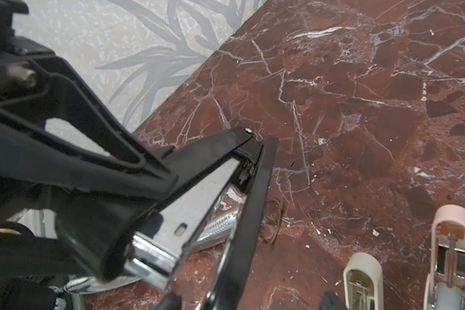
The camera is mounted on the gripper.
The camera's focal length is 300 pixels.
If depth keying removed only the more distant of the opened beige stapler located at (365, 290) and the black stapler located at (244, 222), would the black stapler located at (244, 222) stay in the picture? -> yes
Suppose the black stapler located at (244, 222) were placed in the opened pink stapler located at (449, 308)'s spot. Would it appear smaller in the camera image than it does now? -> yes
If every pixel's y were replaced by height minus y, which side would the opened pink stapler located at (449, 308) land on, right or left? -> right
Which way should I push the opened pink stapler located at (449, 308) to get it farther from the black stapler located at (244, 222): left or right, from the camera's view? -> right
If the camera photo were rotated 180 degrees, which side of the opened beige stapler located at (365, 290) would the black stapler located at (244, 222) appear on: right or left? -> right
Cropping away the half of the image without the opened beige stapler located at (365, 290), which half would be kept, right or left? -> right
